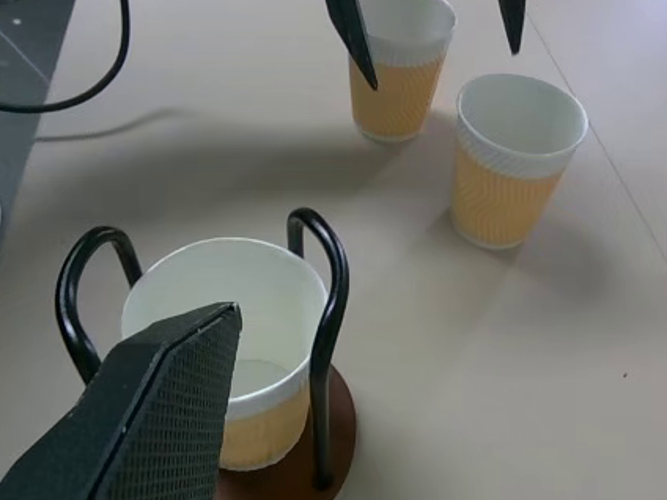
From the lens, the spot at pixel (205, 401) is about 9 cm away.
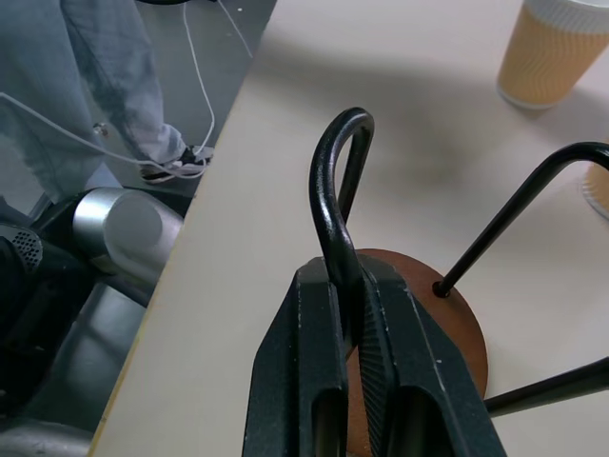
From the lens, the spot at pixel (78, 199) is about 41 cm away.
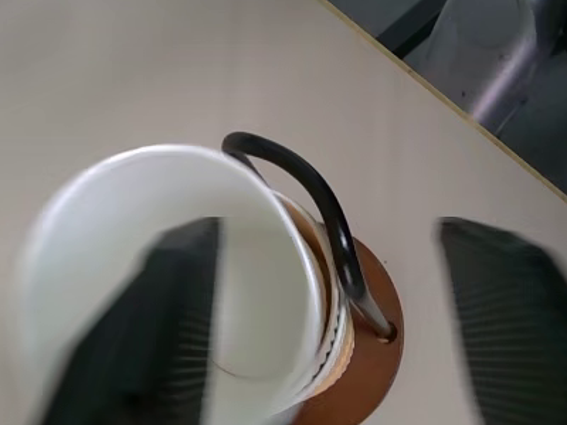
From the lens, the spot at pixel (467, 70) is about 45 cm away.
